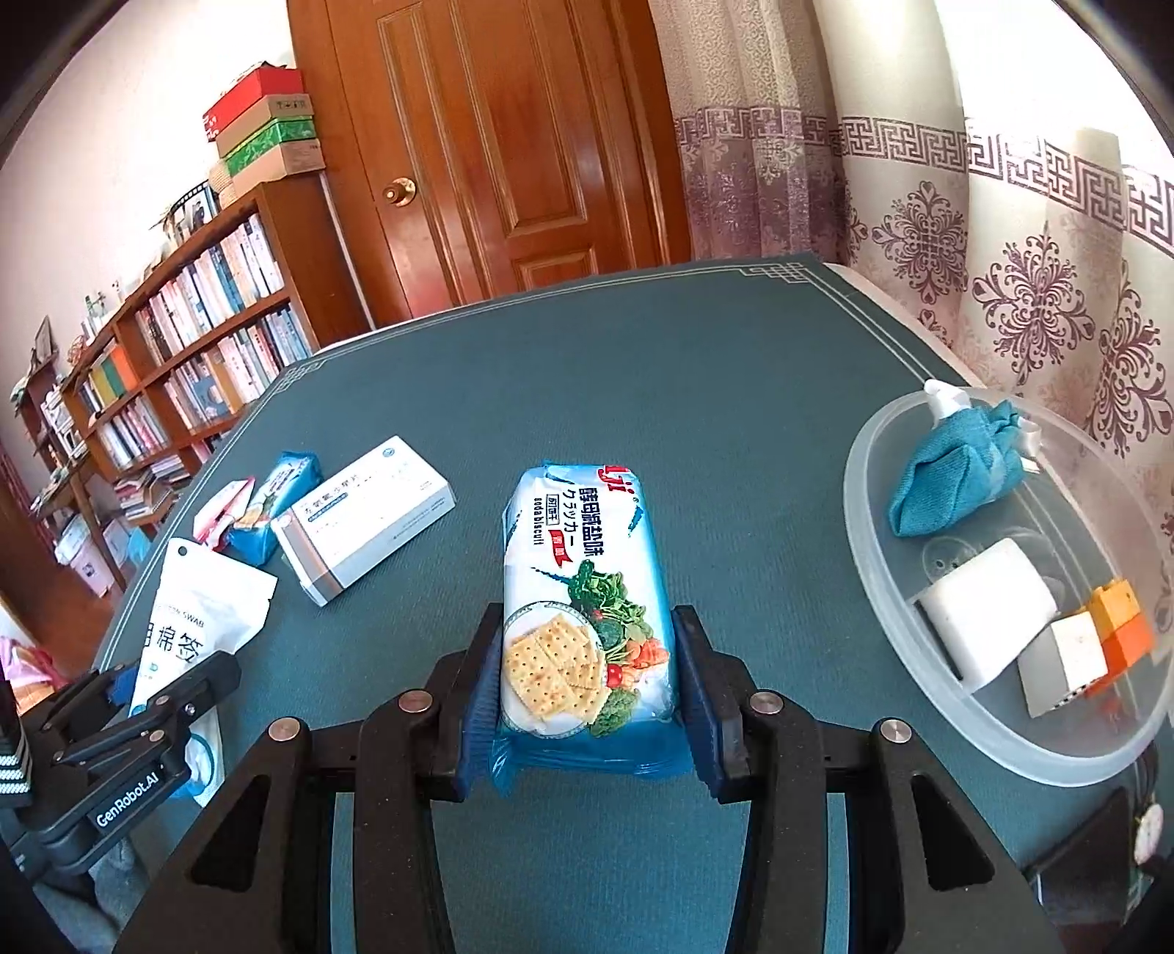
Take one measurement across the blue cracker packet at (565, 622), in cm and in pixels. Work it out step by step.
Real span ~ 4.0 cm
Edge pixels: (504, 627), (670, 616)
Span in pixels = sqrt((670 - 504)**2 + (627 - 616)**2) = 166 px
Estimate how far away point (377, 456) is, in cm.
25.9
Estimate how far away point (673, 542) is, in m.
0.209
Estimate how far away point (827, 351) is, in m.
0.305
